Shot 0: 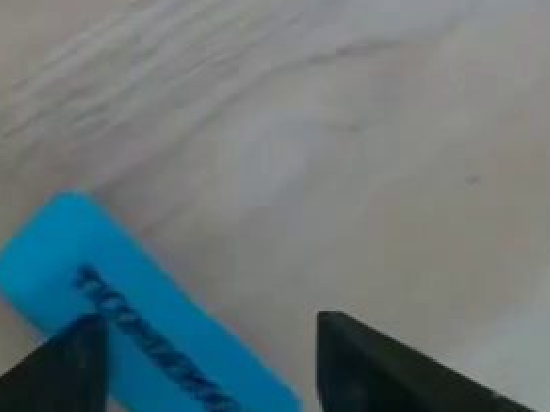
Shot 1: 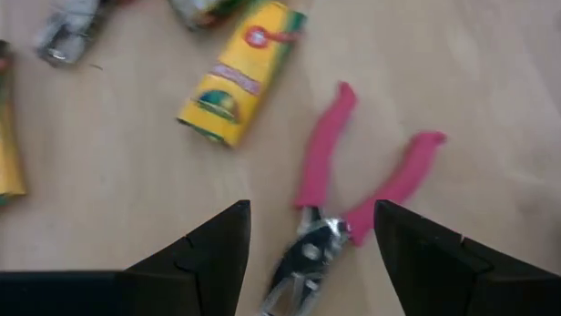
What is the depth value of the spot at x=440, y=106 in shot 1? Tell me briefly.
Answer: It's 178 millimeters away.
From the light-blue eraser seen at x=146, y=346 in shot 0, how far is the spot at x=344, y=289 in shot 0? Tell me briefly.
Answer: I'd say 42 millimeters.
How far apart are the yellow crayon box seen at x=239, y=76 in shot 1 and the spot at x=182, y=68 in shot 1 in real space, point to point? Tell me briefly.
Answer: They're about 47 millimeters apart.
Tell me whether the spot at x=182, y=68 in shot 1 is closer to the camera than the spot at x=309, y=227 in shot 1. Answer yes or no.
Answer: No.
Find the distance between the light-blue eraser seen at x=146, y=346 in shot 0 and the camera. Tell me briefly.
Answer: About 100 millimeters.
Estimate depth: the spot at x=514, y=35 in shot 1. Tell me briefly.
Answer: That's 189 millimeters.
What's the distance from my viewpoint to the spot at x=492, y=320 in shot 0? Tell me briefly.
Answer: It's 136 millimeters away.
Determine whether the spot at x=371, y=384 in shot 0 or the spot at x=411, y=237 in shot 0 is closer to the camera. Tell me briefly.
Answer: The spot at x=371, y=384 in shot 0 is in front.
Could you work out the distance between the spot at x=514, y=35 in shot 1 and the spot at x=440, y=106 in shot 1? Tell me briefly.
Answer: About 73 millimeters apart.
